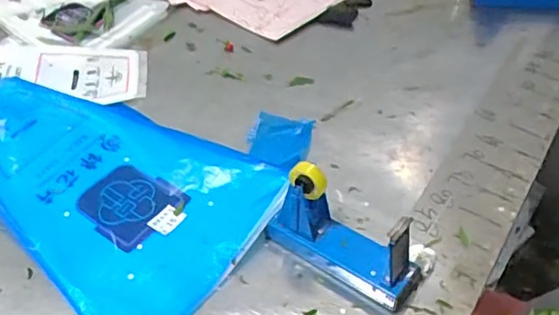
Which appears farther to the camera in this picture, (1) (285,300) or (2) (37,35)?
(2) (37,35)

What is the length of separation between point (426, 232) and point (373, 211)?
0.254 ft

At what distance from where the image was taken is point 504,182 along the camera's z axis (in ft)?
2.74

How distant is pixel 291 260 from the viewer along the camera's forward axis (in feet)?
2.43

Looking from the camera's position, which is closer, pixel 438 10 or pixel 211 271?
pixel 211 271

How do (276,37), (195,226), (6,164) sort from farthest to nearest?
(276,37) > (6,164) > (195,226)

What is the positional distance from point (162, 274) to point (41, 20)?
695 mm

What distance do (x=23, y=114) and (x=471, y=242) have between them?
2.408 ft

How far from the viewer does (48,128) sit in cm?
91.1

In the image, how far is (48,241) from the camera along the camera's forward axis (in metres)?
0.75

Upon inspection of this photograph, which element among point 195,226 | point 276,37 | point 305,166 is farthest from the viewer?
point 276,37

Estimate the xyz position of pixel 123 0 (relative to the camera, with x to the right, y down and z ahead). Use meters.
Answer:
(-0.326, -0.327, 1.177)

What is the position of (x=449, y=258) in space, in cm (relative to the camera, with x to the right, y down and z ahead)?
(22.2, 13.3, 74.2)

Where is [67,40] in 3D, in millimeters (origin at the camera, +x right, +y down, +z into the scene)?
(-415, -230, 1101)

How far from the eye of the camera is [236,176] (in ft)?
2.68

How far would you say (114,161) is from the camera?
857 millimetres

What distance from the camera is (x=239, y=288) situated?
717mm

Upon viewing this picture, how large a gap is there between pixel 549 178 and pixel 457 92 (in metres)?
0.82

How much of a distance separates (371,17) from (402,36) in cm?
7.5

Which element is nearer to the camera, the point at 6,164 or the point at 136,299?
the point at 136,299

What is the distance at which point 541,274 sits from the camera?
171.6cm

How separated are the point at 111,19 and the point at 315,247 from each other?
2.253 ft

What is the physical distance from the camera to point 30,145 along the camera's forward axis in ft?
2.91
